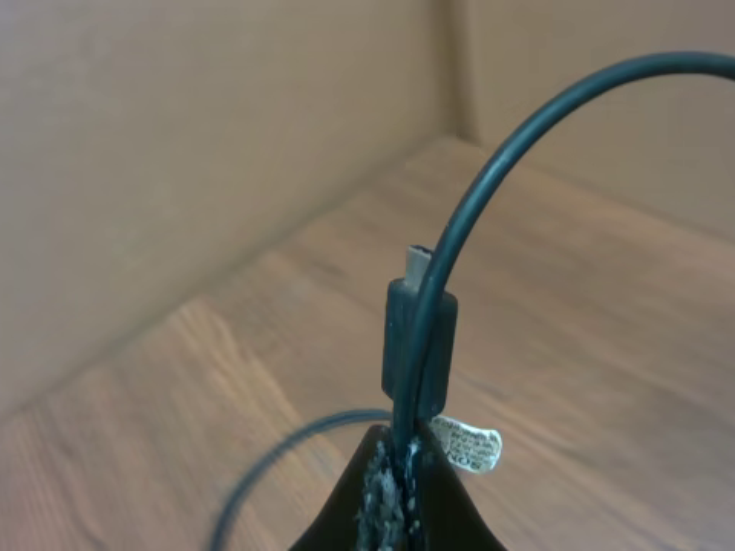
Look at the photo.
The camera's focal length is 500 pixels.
Let me check the distance from point (147, 391) to point (515, 293). (Unit: centimeters)
Answer:
34.7 cm
How far back from point (596, 469) is point (515, 293) along the optical axis, in centimeters?
Answer:
12.6 cm
Point (39, 381) is how far from point (222, 239), in centimeters?
Answer:
21.9 cm
